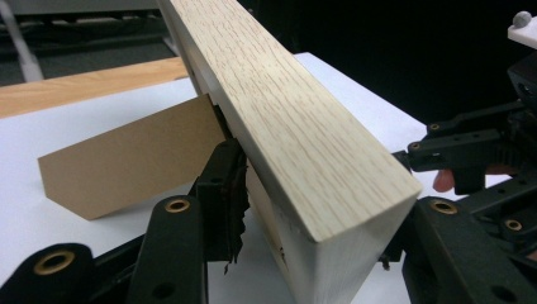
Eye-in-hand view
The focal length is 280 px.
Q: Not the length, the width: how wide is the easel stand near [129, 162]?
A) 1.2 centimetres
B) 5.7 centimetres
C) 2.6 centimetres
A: B)
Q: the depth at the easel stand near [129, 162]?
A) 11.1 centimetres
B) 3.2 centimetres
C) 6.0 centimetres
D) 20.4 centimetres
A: D)
